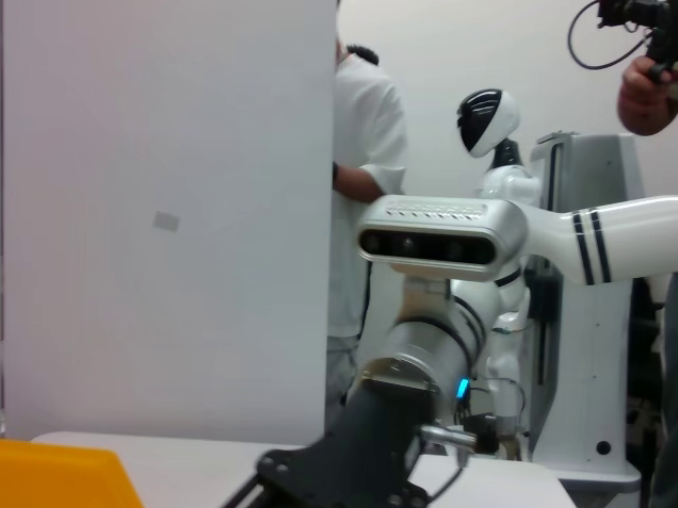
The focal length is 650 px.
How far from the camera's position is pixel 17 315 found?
804mm

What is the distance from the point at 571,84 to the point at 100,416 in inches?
97.96

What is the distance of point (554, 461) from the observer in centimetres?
201.3

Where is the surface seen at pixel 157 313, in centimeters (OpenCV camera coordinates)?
(-22.7, 7.5, 80.9)

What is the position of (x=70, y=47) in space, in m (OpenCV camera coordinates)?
(-0.319, -0.246, 0.776)

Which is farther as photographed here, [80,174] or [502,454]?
[502,454]

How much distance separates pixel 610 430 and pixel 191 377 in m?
1.616

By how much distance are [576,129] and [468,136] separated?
2.897 feet

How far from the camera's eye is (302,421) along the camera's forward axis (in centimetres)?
82.5

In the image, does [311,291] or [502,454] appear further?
[502,454]

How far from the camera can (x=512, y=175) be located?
1914 millimetres

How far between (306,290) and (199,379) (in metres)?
0.176

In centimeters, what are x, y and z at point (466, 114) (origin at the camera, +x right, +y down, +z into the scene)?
(41.1, -45.2, 211.1)

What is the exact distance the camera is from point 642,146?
2.689m

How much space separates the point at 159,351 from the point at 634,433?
2221 millimetres

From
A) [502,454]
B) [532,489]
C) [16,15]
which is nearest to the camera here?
[532,489]

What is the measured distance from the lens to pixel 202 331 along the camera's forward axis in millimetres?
812

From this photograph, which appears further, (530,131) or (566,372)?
(530,131)

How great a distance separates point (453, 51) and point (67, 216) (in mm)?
2266

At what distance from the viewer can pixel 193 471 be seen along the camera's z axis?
68.0 cm

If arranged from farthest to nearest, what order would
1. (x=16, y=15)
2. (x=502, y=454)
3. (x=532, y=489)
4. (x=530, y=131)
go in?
(x=530, y=131)
(x=502, y=454)
(x=16, y=15)
(x=532, y=489)

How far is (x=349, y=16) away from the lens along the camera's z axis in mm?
2770

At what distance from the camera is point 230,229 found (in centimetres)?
80.3
